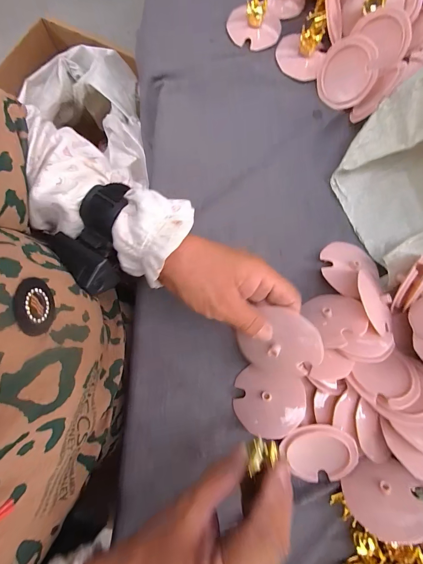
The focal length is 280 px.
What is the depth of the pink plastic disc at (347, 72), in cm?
38.6
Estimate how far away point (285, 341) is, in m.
0.246
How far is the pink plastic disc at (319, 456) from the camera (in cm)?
30.2
